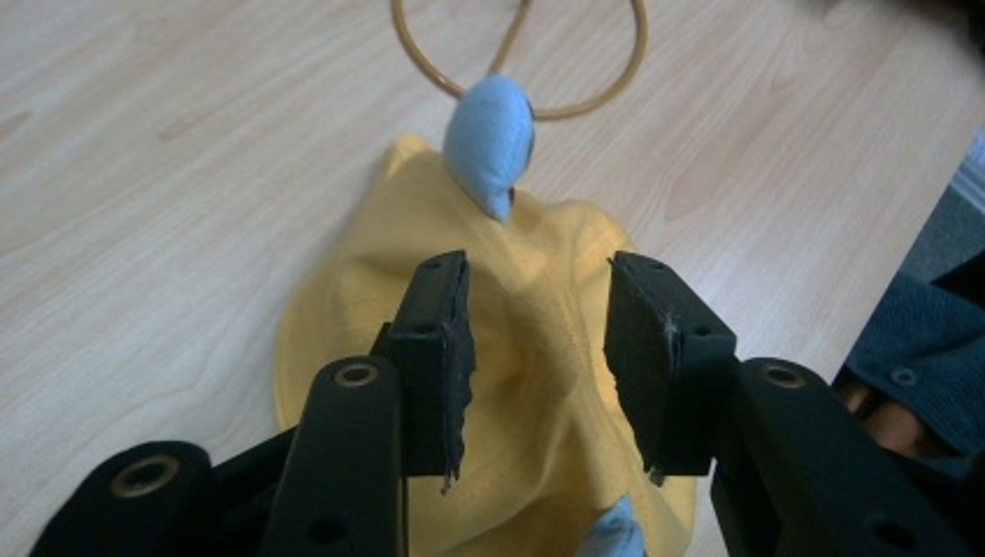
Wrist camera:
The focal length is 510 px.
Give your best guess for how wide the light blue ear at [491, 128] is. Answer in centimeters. approximately 2.1 centimetres
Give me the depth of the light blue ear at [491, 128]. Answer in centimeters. approximately 12.3 centimetres
